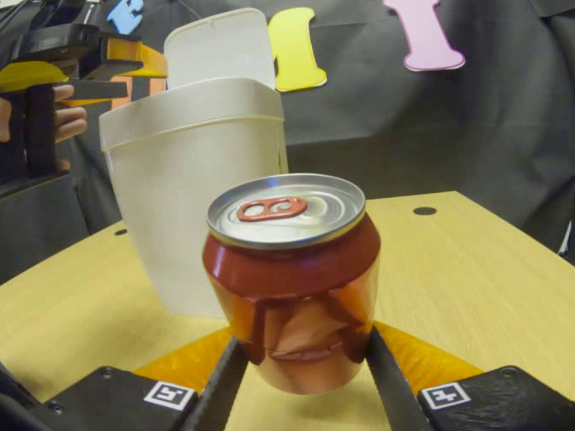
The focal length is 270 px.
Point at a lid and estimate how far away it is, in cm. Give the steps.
Pixel: (290, 211)
Edge pixels: (207, 216), (364, 206)
Apparent span = √((364 - 207)² + (216 - 206)²) = 157 px
Actual span ≈ 5.4 cm
Depth = focal length · actual span / apparent span = 270 · 5.4 / 157 = 9.3 cm
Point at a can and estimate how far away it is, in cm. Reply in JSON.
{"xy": [290, 255], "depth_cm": 7.7}
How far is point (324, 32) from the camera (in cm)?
60.0
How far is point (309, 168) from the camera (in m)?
0.73
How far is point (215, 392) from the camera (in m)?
0.07
